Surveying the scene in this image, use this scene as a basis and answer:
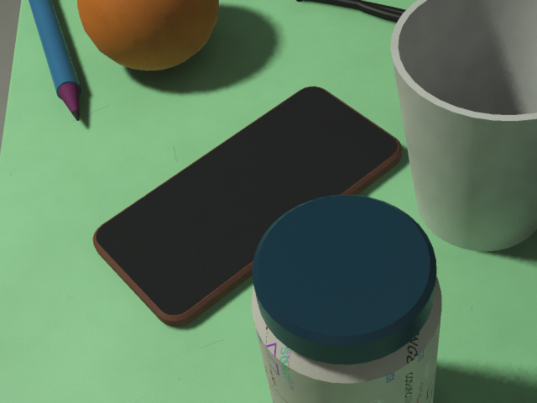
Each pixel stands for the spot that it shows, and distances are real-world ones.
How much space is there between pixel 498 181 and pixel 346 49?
175 millimetres

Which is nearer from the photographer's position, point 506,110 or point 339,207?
point 339,207

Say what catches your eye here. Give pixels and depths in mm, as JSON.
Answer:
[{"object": "phone", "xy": [239, 200], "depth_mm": 405}]

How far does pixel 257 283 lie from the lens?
0.826 feet

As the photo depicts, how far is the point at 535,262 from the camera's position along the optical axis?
37.4 cm

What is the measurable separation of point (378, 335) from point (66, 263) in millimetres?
211

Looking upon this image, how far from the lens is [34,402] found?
35.6 cm

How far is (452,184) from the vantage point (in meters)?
0.34

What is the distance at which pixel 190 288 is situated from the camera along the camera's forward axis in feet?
1.23

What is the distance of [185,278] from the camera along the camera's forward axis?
14.91 inches

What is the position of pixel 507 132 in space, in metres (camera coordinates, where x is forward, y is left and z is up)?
(0.304, -0.087, 0.025)

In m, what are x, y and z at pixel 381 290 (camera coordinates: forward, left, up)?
(0.244, -0.033, -0.026)

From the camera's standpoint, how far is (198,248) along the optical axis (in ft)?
1.28

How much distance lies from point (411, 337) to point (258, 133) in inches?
8.14

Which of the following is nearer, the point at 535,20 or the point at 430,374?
the point at 430,374

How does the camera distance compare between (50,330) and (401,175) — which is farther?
(401,175)

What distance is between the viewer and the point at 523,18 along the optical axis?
35.7 centimetres

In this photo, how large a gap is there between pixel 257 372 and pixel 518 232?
13.1cm
